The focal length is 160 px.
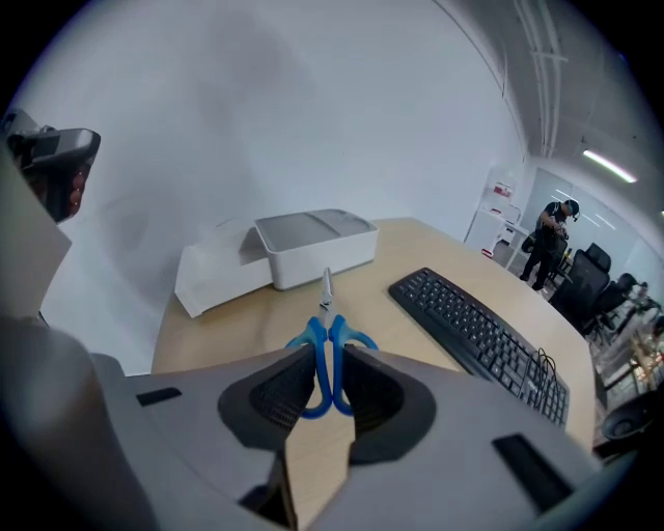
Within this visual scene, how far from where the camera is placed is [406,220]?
0.725 meters

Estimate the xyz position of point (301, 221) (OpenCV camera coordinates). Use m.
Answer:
(-0.073, -0.113, 0.368)

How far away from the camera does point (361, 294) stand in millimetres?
295

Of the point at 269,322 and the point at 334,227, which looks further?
the point at 334,227

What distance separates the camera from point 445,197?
0.838 m

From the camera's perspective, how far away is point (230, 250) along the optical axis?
34.0 cm

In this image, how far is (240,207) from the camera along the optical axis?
16.53 inches

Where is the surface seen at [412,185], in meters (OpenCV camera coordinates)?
(0.395, -0.405, 0.665)

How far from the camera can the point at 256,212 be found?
45.1cm

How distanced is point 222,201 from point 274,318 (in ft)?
1.271

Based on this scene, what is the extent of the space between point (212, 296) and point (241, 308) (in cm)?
5.4

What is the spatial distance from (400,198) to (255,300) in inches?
29.19

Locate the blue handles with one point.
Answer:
(331, 358)

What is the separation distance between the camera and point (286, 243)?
0.270m

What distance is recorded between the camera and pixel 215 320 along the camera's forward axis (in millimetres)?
219

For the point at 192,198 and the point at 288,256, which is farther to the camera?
the point at 192,198

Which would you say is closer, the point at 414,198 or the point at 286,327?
the point at 286,327

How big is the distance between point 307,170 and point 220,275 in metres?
0.410
